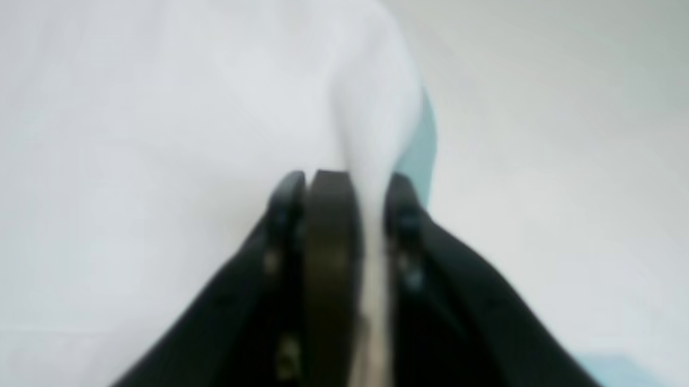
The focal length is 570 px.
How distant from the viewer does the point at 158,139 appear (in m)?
0.134

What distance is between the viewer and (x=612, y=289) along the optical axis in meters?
0.109

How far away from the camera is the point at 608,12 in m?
0.120

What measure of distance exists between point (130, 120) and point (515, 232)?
9.0cm

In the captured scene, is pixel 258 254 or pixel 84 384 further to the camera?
pixel 84 384

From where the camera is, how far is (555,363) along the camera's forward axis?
0.068m

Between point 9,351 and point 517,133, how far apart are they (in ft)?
0.423

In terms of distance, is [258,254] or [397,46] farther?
[397,46]

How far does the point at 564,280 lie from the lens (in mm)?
111

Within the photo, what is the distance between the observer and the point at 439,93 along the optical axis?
0.410 ft

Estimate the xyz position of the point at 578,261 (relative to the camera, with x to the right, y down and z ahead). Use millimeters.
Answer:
(46, 14, 111)

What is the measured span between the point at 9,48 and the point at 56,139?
28 millimetres

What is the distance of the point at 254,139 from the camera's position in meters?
0.129

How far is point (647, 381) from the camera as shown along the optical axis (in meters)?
0.104

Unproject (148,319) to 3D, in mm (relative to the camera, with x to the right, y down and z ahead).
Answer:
(-43, 28, 124)

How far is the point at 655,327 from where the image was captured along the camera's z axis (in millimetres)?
105

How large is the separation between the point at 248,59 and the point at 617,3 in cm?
7.9

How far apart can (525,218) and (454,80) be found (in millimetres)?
33

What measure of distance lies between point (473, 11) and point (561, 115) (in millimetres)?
30

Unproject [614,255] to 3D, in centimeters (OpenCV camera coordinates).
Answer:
(5.3, 1.2, 11.0)

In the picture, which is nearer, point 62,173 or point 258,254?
point 258,254
